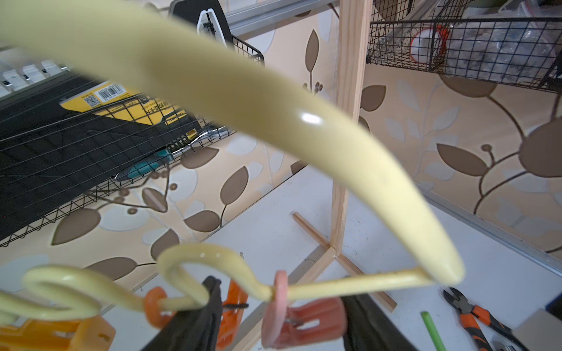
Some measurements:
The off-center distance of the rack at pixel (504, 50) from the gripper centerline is 26.0 centimetres right.
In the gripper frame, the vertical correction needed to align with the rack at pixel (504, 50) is 10.7 centimetres up.
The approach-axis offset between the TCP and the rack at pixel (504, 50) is 20.1 centimetres.
